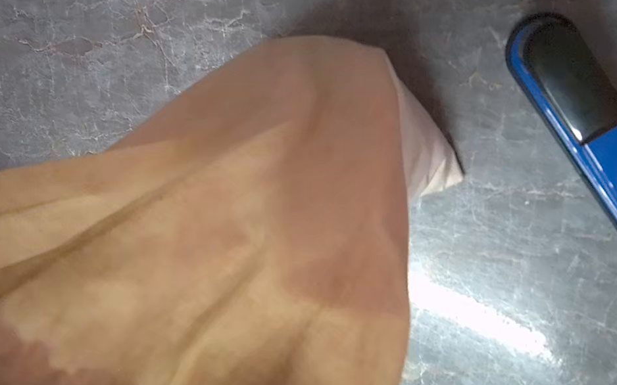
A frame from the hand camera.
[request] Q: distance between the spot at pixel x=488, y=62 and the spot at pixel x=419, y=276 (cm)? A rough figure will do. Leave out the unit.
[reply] 15
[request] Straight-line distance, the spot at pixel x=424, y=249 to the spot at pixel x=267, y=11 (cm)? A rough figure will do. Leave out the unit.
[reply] 21
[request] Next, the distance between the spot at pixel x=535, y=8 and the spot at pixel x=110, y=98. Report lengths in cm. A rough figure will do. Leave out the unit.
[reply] 37
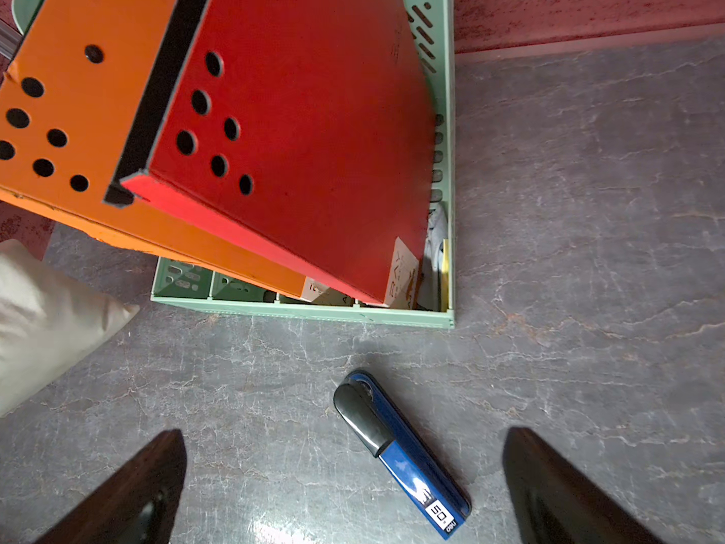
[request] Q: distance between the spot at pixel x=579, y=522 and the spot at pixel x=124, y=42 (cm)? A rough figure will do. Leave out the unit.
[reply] 25
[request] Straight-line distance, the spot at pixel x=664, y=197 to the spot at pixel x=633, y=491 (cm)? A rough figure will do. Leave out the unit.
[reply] 25
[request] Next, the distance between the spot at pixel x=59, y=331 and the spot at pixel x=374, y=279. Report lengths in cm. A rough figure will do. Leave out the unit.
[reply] 31
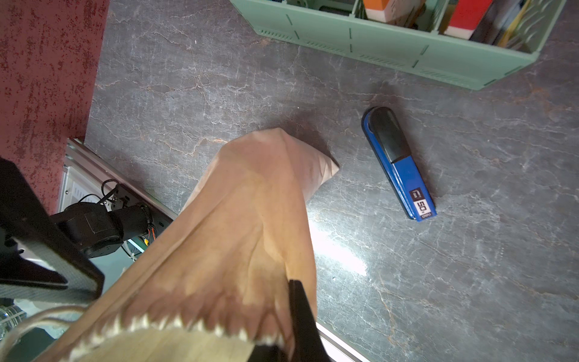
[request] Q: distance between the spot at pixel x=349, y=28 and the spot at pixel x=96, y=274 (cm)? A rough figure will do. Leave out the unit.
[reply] 29
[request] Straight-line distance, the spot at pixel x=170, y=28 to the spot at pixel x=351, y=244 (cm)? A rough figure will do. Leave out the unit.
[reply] 50
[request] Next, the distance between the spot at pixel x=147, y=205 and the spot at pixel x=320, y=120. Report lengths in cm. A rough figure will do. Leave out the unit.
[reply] 41
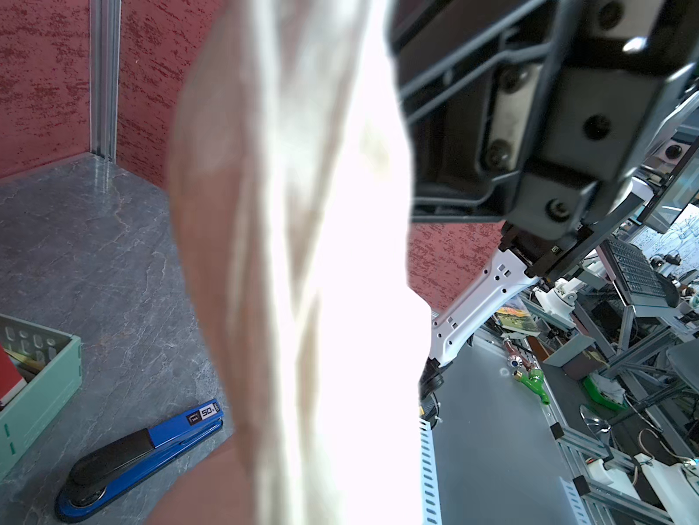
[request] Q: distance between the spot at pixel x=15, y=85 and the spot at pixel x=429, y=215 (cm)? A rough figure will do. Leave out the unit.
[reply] 75
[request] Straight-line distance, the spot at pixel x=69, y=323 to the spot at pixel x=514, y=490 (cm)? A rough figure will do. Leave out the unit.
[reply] 77
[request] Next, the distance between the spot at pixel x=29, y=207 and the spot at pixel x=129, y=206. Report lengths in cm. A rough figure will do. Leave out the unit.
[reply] 13
